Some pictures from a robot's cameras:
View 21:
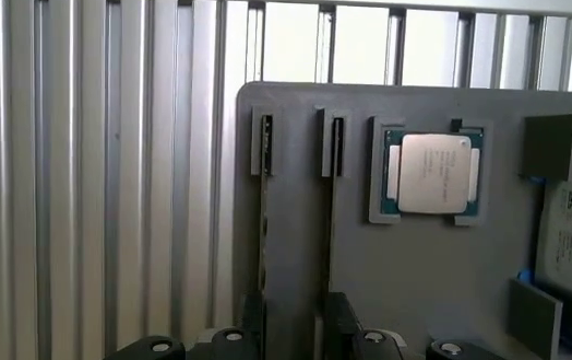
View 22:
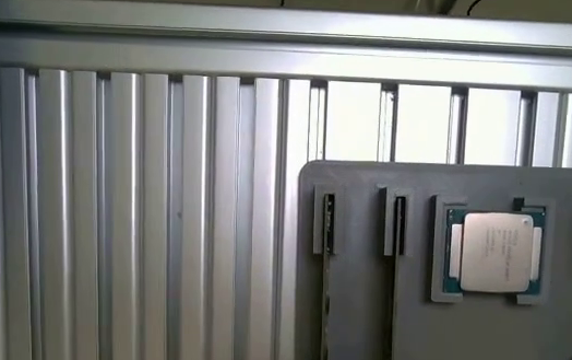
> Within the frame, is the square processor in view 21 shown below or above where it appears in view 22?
above
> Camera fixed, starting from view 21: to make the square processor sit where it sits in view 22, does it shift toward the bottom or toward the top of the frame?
toward the bottom
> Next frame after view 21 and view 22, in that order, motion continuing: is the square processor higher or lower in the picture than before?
lower
